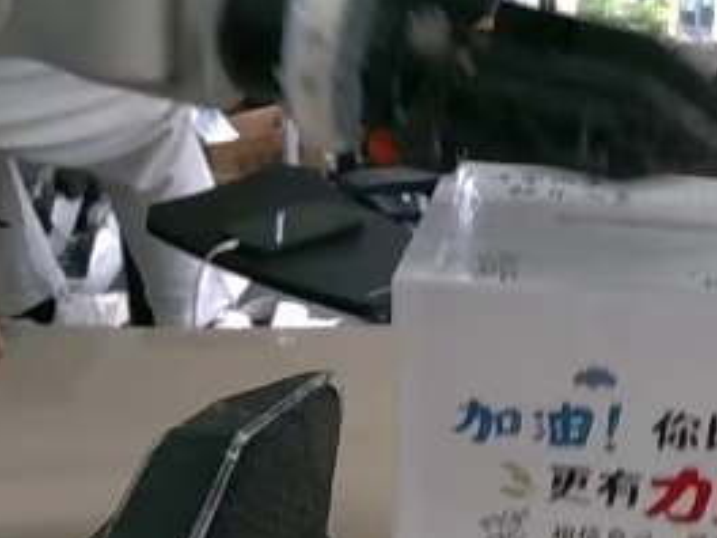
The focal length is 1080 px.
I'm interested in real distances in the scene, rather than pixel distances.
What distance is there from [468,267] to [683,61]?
3.74 inches

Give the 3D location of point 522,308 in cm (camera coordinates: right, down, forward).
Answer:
(4.6, 1.1, 29.8)

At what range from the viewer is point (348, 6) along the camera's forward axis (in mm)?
288

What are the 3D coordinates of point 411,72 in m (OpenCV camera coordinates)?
(0.016, -0.055, 0.302)

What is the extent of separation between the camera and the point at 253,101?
1.068 feet

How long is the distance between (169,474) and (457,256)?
9.17 inches

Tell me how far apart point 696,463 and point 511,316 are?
0.236 ft

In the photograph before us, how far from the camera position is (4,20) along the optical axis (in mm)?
317

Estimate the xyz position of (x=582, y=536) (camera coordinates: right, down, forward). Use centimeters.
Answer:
(6.9, 8.2, 32.1)

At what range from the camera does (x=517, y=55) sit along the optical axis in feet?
1.000

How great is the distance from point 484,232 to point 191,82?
0.094 meters

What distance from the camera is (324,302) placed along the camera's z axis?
86.0cm

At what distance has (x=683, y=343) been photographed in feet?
0.962

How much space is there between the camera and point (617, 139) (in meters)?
0.312

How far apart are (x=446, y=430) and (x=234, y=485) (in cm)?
24.5

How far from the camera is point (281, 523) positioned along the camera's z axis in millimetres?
86

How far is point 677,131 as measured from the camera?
0.316 metres
